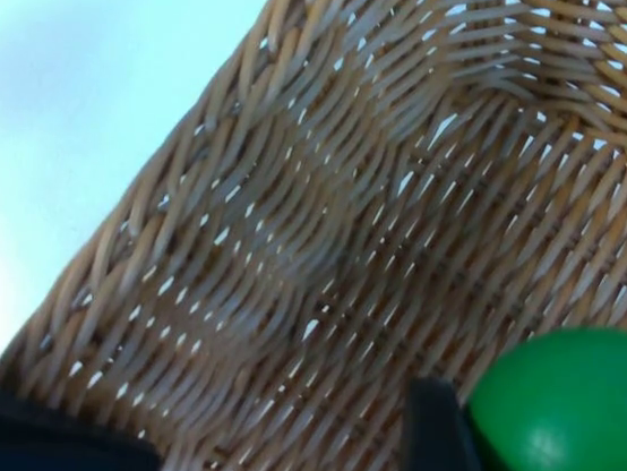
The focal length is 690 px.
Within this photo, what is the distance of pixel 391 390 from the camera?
22.5cm

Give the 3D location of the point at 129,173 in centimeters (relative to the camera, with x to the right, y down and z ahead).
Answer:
(-7.5, -2.5, 28.1)

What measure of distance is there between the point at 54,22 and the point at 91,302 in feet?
0.669

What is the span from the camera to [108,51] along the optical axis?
299mm

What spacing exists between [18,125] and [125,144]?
48 mm

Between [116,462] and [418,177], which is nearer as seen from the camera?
[116,462]

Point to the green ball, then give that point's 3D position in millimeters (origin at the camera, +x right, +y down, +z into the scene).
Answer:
(583, 410), at (41, 27, 106)

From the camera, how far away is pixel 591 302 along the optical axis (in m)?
0.225

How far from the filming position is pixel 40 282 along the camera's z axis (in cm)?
27.3

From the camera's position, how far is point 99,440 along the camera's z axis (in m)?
0.149

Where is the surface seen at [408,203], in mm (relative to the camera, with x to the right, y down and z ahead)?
(33, -11, 240)

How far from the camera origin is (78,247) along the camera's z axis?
0.275 metres

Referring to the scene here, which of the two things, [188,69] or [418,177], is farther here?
[188,69]

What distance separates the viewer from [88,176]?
283 mm

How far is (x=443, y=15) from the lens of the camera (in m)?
0.212

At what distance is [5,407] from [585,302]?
0.572 ft

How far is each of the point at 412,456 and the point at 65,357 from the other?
0.082 m

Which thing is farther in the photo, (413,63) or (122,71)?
(122,71)
